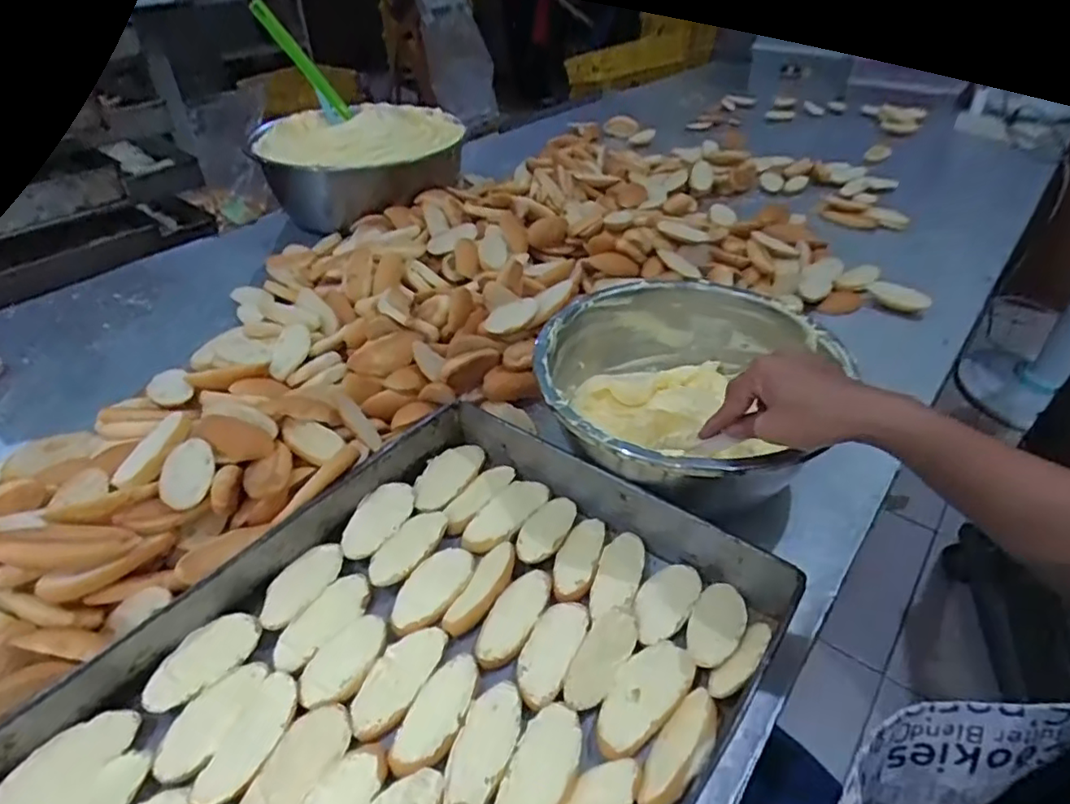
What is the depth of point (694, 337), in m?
0.57
